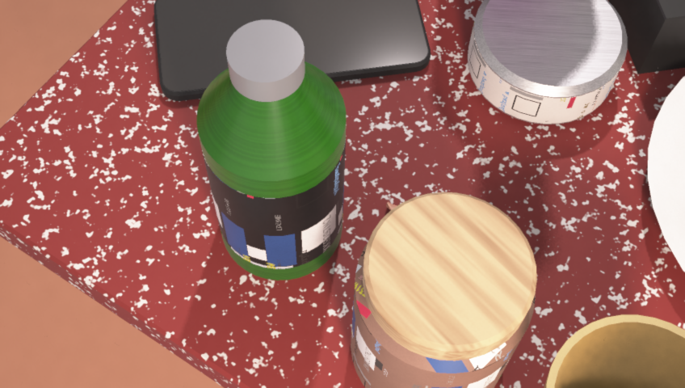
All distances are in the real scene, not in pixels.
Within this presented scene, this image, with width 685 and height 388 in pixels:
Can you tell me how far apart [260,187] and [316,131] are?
3.3cm

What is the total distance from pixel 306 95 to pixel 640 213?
0.719 ft

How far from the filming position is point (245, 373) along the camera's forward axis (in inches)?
17.58

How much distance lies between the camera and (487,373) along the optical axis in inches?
14.92

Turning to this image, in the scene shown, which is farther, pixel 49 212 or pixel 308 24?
pixel 308 24

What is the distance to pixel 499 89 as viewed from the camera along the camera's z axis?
0.503 metres

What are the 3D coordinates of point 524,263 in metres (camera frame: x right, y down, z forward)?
(0.073, 0.028, 0.366)

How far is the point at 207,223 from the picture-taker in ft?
1.590

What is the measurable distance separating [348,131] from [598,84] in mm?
138

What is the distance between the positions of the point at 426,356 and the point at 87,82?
10.83 inches

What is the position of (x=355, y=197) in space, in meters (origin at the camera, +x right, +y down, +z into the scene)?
(0.007, 0.002, 0.493)

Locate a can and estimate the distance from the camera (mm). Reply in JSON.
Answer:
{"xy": [546, 56], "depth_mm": 496}

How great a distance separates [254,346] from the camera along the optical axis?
1.487 feet

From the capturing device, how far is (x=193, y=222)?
485mm

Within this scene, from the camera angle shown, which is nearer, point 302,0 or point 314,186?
point 314,186

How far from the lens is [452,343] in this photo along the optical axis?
13.78 inches

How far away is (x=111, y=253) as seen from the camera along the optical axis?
476 mm

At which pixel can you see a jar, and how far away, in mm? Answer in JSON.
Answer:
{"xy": [441, 295], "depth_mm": 359}

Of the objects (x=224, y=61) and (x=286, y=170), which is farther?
(x=224, y=61)
